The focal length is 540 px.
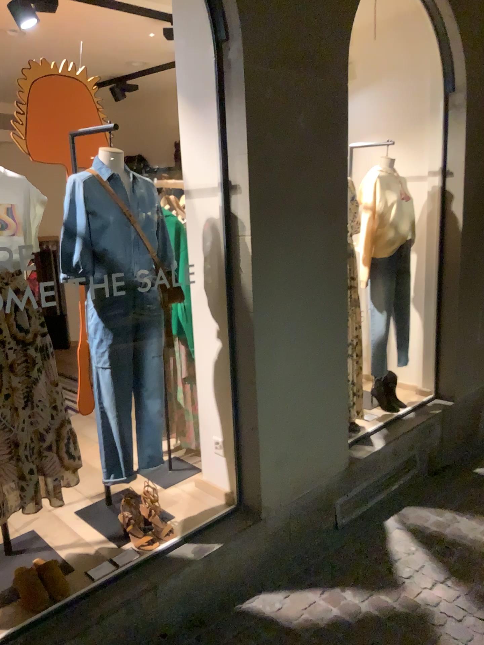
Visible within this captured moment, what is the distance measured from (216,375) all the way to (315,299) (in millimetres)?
588

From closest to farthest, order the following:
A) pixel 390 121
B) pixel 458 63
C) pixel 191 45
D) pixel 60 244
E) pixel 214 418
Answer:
1. pixel 60 244
2. pixel 191 45
3. pixel 214 418
4. pixel 458 63
5. pixel 390 121

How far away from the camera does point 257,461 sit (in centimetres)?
244

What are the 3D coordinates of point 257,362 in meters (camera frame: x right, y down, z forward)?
(0.07, 0.21, 2.35)

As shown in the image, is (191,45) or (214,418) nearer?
(191,45)

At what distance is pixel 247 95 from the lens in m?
2.11

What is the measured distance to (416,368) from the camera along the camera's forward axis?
3902 mm

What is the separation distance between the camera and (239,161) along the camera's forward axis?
2158 millimetres

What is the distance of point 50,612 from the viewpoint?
1915 mm

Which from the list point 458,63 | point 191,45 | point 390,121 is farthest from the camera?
point 390,121

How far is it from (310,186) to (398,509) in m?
1.98

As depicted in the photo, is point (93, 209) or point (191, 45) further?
point (191, 45)

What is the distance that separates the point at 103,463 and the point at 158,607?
602mm

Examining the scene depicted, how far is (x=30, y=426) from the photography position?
1871 millimetres

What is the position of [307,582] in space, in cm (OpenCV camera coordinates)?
(30, 120, 244)

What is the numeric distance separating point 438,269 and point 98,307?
2.45 metres

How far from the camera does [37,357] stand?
6.16 feet

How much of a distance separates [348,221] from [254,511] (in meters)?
1.79

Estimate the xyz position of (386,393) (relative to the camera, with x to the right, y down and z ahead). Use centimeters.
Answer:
(100, 54, 372)

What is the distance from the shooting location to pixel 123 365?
2.20 meters

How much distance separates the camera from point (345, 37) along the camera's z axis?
2500 mm

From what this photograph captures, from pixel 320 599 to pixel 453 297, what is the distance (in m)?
2.16

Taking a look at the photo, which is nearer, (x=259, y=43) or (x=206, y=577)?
(x=259, y=43)
